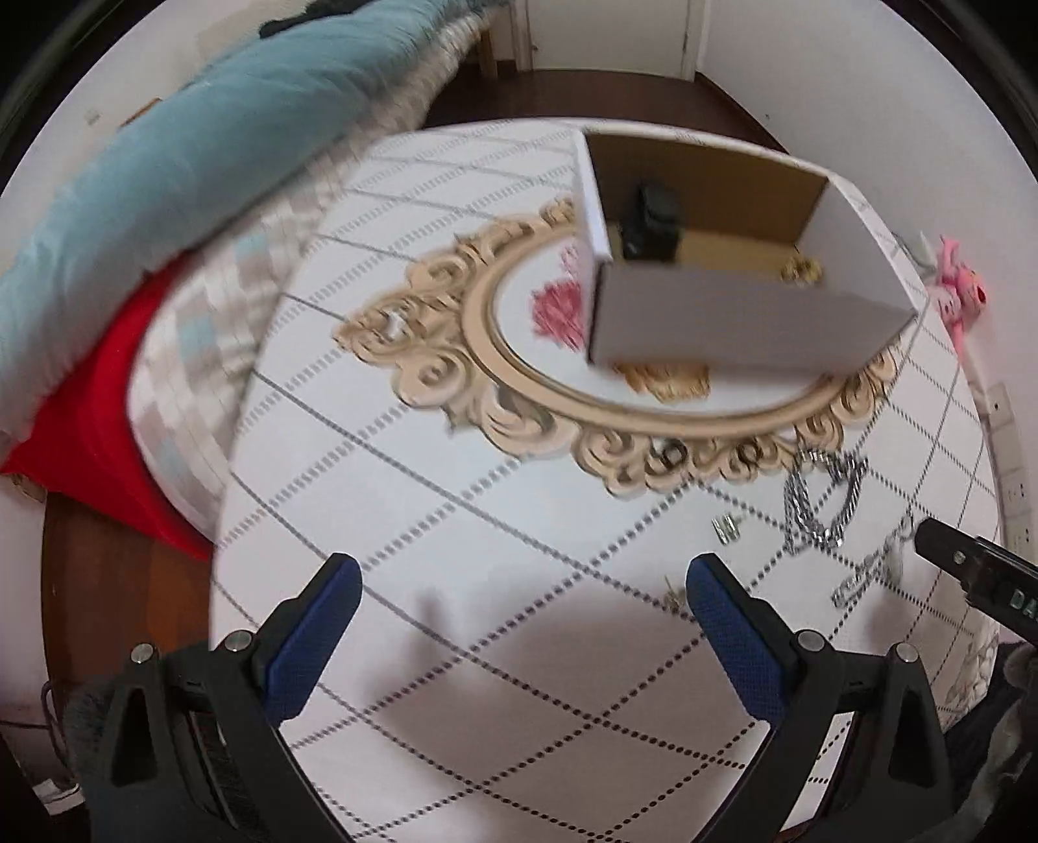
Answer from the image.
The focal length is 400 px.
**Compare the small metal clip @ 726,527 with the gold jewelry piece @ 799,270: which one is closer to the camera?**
small metal clip

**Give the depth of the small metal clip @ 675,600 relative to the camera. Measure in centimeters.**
15.3

